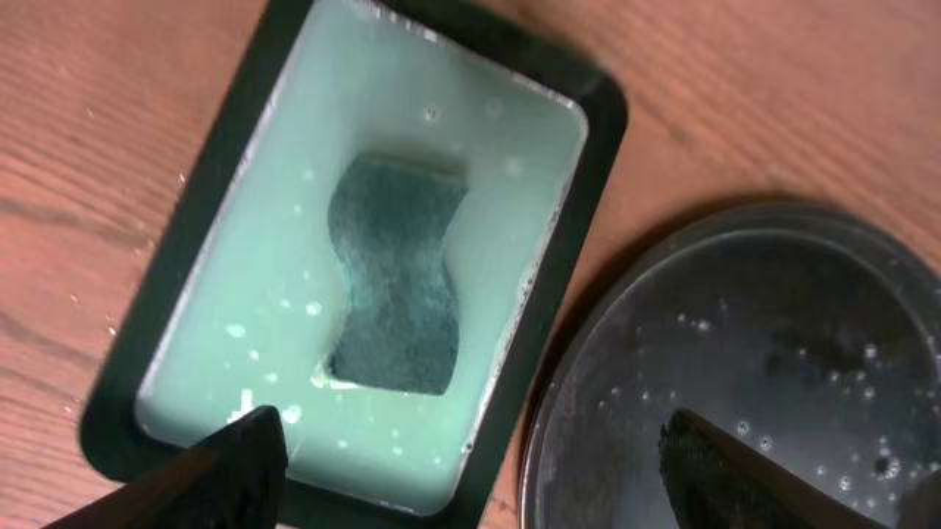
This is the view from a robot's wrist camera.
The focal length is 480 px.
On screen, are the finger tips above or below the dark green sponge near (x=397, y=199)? Below.
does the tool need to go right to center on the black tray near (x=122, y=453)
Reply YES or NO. NO.
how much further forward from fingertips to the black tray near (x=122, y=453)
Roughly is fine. Approx. 87 millimetres.
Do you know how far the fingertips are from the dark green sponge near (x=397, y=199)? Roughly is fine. Approx. 162 millimetres.
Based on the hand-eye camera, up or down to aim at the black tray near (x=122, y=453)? Down.
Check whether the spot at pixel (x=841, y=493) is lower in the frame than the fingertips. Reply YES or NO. YES.
